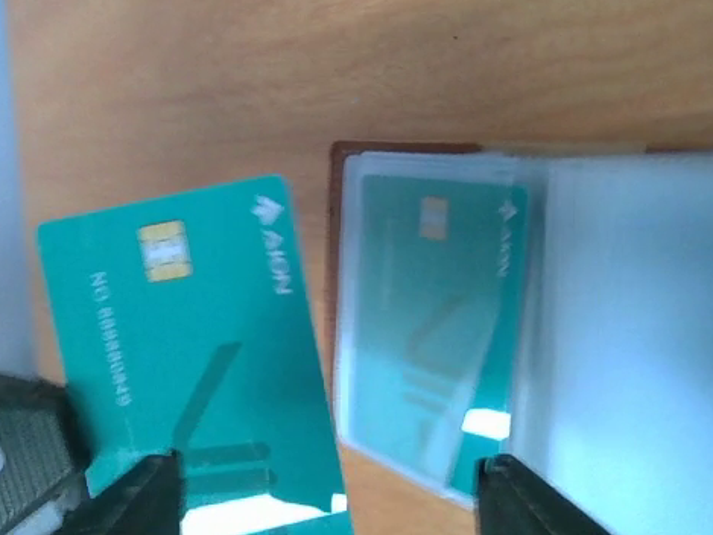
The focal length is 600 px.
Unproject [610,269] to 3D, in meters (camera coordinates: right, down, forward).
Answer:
(0.051, 0.000, 0.123)

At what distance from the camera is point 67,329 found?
115 mm

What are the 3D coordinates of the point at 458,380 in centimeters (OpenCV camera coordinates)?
(2.7, 3.0, 16.0)

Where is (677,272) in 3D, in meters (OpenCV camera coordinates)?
(0.058, 0.001, 0.111)

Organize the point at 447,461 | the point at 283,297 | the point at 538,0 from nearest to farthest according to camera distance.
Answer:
1. the point at 283,297
2. the point at 538,0
3. the point at 447,461

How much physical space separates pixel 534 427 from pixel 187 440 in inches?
3.21

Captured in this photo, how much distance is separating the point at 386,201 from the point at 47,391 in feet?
0.324

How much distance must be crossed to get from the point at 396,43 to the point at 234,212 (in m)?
0.096

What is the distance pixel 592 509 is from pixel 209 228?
10.0 cm

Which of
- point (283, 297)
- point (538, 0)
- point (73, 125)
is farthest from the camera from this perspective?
point (73, 125)

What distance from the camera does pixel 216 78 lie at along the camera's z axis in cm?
25.6

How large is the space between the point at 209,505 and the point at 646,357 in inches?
3.51

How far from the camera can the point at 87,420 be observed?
11.6cm

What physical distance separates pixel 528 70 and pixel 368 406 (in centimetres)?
10.5

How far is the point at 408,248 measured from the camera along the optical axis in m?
0.167

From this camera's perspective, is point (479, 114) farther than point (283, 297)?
Yes

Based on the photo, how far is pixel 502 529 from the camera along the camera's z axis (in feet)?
0.291

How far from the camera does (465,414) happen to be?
0.523ft

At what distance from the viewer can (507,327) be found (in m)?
0.148

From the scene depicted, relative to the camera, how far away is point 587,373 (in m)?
0.129

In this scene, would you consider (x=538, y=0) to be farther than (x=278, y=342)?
Yes

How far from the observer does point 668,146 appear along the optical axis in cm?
12.7

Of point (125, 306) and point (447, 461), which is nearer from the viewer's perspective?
point (125, 306)
